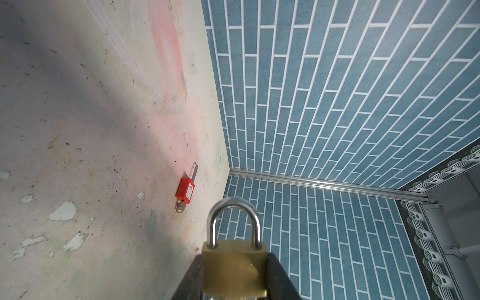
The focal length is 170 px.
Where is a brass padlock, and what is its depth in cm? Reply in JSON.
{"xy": [234, 259], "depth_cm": 8.5}
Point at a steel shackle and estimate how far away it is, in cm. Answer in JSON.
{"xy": [229, 202], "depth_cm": 8.4}
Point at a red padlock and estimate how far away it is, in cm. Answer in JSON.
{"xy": [187, 186], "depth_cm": 37.6}
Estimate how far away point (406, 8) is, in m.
0.350
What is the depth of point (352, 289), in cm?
65.1
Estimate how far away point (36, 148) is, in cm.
13.7
